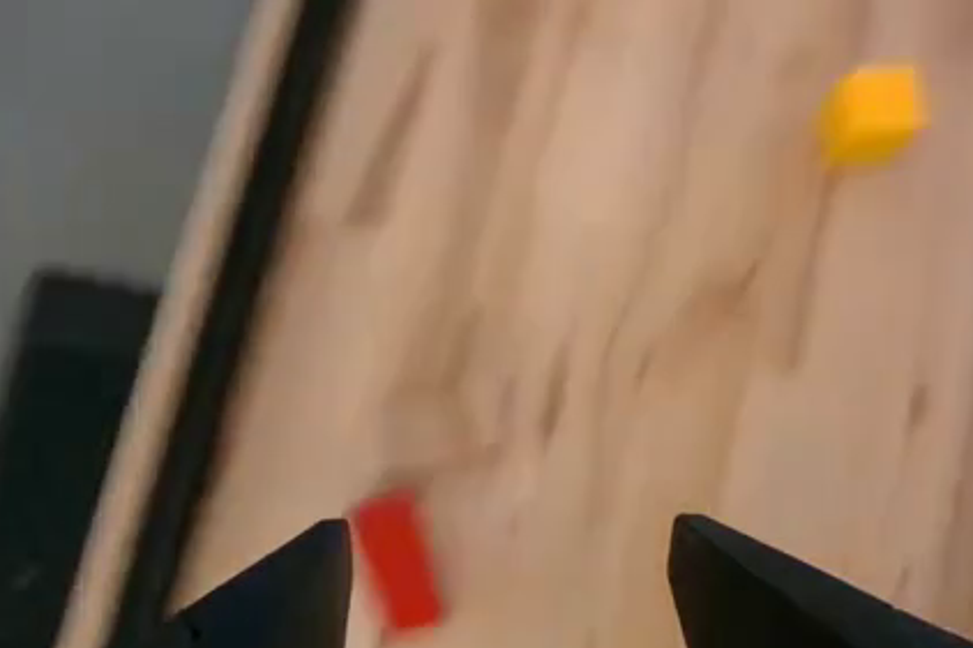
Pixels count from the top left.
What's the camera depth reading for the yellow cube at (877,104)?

It's about 12.6 in away.

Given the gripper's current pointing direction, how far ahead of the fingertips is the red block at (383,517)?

About 7.7 in, forward only.

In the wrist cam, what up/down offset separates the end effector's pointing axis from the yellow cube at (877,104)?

Looks like 3.0 in up.

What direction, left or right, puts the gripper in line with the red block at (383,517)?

Left, I think.

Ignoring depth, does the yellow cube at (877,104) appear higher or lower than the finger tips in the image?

The yellow cube at (877,104) is higher in the image.

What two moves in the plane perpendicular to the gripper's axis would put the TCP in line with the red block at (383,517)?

It's 1.4 in left and 3.7 in down in the gripper's frame.

